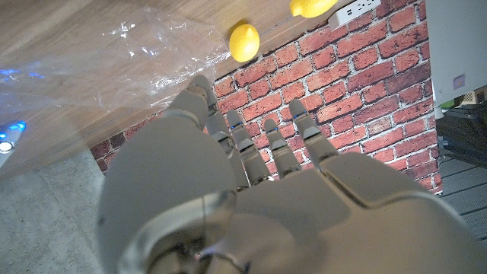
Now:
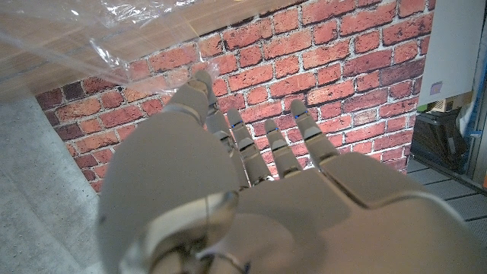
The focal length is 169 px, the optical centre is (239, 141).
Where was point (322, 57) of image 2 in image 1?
[324, 79]
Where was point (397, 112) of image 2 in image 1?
[413, 116]
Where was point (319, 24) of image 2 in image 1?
[316, 52]
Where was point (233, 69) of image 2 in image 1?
[246, 102]
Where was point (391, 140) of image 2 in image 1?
[413, 144]
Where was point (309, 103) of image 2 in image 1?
[320, 120]
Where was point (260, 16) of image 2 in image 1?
[264, 55]
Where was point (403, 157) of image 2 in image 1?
[432, 159]
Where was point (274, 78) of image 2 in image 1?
[283, 104]
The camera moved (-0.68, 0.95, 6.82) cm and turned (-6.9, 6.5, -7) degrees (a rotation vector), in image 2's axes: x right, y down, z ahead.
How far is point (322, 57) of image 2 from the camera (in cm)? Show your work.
Same point in image 1: (324, 79)
Lens distortion: small, but non-square pixels can throw off triangulation
Estimated depth ≈ 64.9 cm
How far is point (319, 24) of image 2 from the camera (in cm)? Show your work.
Same point in image 1: (316, 52)
Lens distortion: small, but non-square pixels can throw off triangulation
Estimated depth ≈ 61.4 cm
